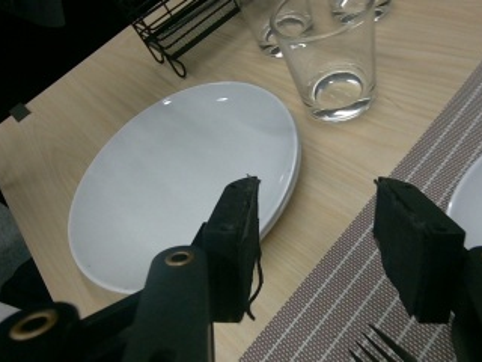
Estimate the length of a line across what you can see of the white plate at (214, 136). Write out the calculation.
Physical size ~ 20.0 cm
Edges: (69, 229), (296, 131)
Size in the image = sqrt((296 - 69)**2 + (229 - 131)**2) = 247 px
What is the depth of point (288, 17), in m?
0.25
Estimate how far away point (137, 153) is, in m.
0.31
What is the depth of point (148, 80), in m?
0.41
